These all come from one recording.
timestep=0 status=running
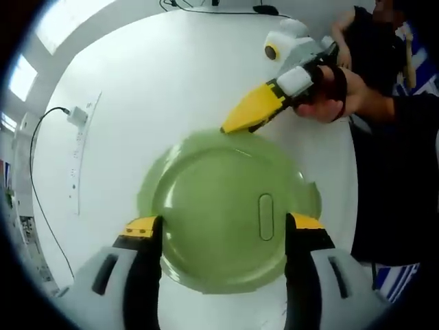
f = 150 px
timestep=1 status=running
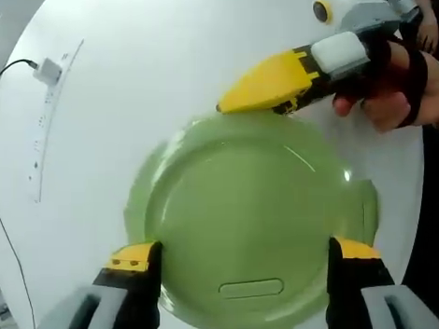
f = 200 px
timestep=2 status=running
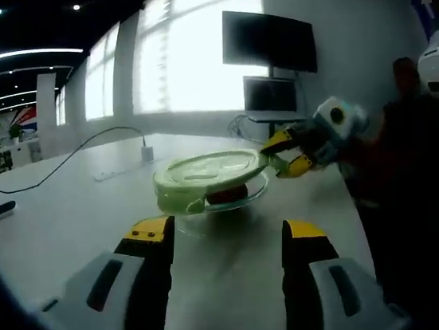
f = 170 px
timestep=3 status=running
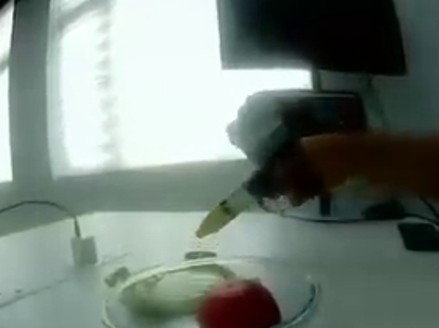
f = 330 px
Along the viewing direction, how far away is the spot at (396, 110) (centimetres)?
~113.6 centimeters.
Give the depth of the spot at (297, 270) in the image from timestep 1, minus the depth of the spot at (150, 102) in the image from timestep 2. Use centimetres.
-179.5 centimeters.
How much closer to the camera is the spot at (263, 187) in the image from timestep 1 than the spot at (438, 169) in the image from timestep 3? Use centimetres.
22.1 centimeters.
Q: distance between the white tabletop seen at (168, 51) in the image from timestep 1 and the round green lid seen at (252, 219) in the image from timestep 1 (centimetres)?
~21.9 centimeters.
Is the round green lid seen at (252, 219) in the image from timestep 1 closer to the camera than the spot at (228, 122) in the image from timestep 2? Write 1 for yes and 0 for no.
1
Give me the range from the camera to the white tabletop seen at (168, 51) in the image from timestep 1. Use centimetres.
~21.5 centimeters.
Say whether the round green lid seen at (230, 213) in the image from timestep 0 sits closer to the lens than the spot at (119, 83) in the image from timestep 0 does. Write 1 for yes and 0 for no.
1
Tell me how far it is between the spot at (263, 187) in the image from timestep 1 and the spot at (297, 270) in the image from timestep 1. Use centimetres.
~6.1 centimeters.
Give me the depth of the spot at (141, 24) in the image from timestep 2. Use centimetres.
~173.2 centimeters.
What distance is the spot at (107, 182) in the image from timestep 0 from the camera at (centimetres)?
~18.8 centimeters.
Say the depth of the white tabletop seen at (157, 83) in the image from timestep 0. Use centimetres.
~22.9 centimeters.
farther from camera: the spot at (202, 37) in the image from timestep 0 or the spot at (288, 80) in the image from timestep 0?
The spot at (202, 37) in the image from timestep 0.
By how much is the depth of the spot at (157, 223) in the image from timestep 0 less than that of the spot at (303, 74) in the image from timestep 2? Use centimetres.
90.8 centimeters.
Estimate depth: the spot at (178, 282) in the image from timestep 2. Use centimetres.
~14.1 centimeters.
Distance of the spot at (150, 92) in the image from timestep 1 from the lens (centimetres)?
~21.0 centimeters.
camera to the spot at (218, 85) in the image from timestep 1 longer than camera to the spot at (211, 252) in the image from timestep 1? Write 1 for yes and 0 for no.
1
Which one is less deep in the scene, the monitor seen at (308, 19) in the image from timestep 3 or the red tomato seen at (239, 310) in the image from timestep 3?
The red tomato.
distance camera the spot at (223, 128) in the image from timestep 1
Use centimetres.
~11.8 centimeters.
